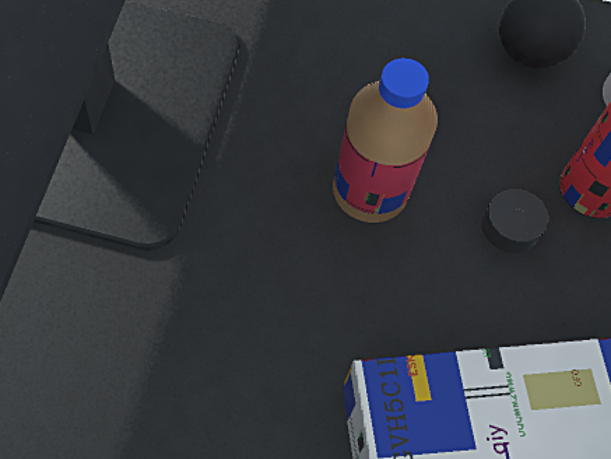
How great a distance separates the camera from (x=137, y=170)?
709 mm

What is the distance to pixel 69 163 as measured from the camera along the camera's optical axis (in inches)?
27.83

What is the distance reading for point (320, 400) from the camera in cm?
65.3

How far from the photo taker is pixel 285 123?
75.0cm

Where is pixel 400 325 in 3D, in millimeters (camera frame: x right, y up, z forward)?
(69, -70, 683)

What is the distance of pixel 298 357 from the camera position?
66.5 centimetres

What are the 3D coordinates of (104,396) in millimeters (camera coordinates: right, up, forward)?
(-143, -119, 640)

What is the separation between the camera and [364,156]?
637 mm

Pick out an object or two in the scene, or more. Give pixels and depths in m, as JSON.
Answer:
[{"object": "ball", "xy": [543, 27], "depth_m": 0.737}, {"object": "bottle", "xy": [385, 143], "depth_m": 0.618}]

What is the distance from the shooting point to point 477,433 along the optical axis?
58.6 centimetres

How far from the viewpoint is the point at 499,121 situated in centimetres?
76.6
